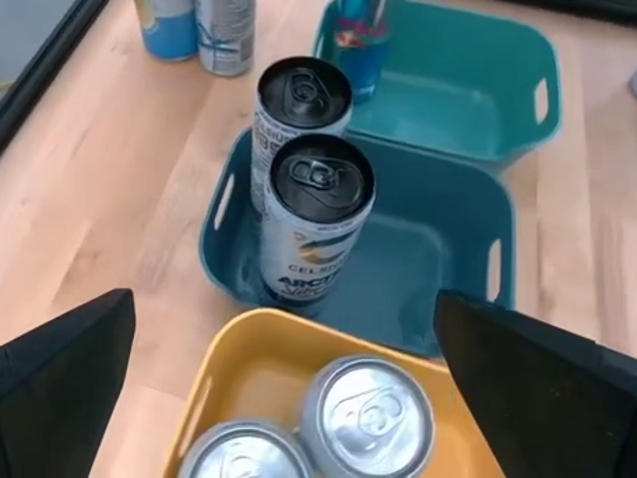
(1) Quick one: fingertip distance to the blue-marked can at (225, 18)?
Solution: About 0.360 m from the blue-marked can at (225, 18).
(2) Quick one: fingertip distance to the silver soda can at (368, 419)?
Solution: About 0.129 m from the silver soda can at (368, 419).
(3) Quick one: fingertip distance to the teal tray at (470, 71)?
Solution: About 0.437 m from the teal tray at (470, 71).
